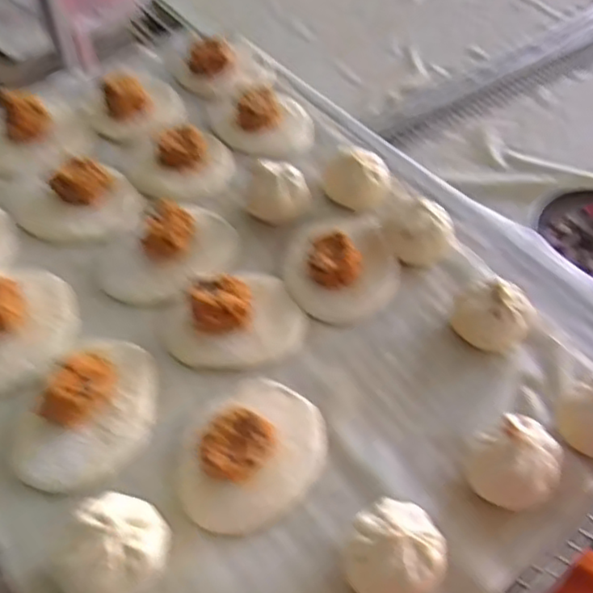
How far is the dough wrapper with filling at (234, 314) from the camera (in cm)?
44.7
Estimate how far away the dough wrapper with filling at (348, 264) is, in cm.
49.1
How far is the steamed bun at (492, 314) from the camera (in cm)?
46.6
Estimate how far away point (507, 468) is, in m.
0.37
